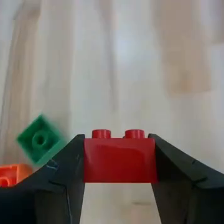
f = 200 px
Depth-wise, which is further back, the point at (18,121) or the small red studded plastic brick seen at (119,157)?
That's the point at (18,121).
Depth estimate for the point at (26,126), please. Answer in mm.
Approximately 198 mm.
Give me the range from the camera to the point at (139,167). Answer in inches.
That's 4 in.
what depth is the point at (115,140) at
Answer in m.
I'd say 0.09 m.
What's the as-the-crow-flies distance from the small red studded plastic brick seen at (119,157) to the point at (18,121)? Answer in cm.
About 15 cm.
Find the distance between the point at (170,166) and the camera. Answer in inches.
About 3 in from the camera.
